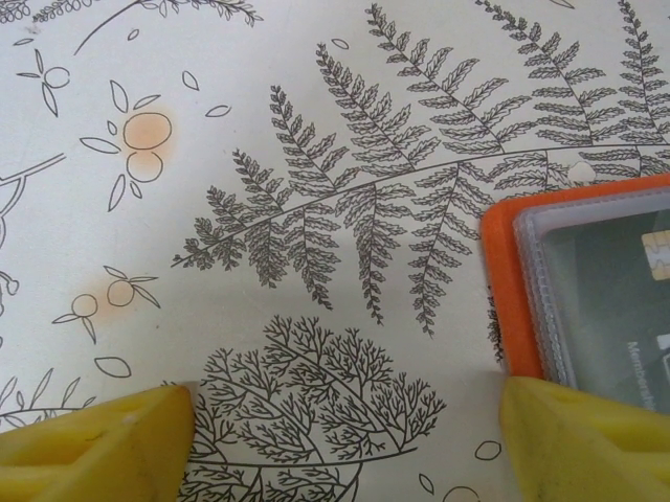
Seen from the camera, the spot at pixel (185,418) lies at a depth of 0.090 m.
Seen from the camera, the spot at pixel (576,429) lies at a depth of 0.066 m.
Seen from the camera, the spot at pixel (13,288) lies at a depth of 0.100 m.
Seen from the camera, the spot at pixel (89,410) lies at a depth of 0.077 m.
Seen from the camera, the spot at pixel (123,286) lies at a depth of 0.101 m.
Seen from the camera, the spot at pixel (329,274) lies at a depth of 0.102 m.
